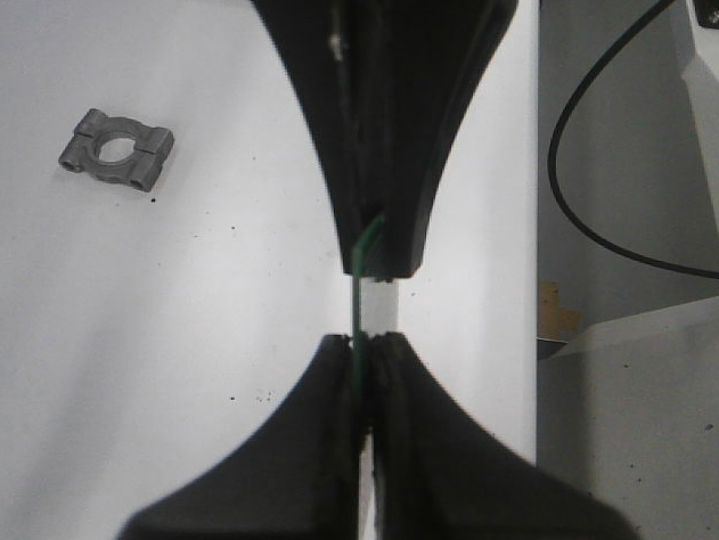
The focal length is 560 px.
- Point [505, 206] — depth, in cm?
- 31.9 cm.
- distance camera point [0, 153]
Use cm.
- 31.8 cm.
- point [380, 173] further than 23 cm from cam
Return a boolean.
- False
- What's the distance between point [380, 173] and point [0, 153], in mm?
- 296 mm.
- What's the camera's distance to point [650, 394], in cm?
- 59.4 cm.
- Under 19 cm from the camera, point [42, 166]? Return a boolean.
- False
